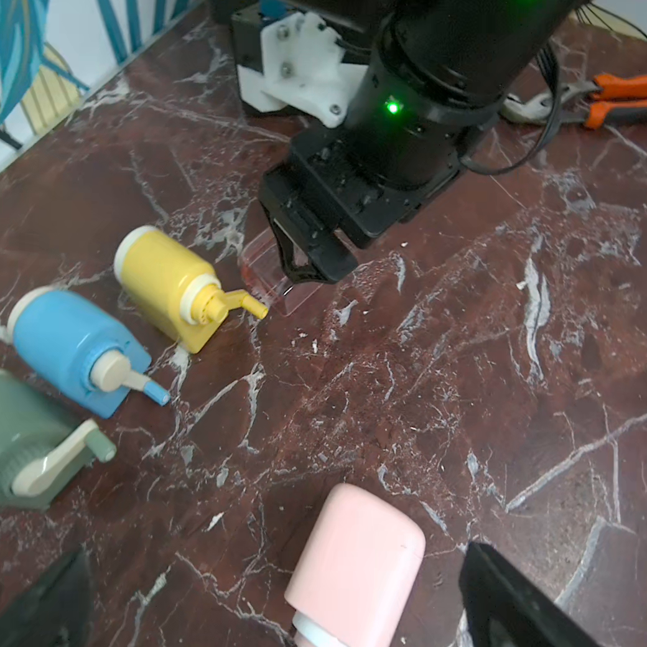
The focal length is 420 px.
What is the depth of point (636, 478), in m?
0.285
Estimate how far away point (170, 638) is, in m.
0.268
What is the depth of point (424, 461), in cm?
30.0
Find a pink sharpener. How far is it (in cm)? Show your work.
Location: (357, 574)
Opposite edges: (295, 569), (402, 612)
Size in the image = √((402 - 295)² + (612 - 569)²) = 115 px
Physical size ≈ 5.5 cm
Distance = focal length · physical size / size in the image = 420 · 5.5 / 115 = 20.1 cm
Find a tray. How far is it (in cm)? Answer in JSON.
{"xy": [264, 269], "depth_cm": 37.9}
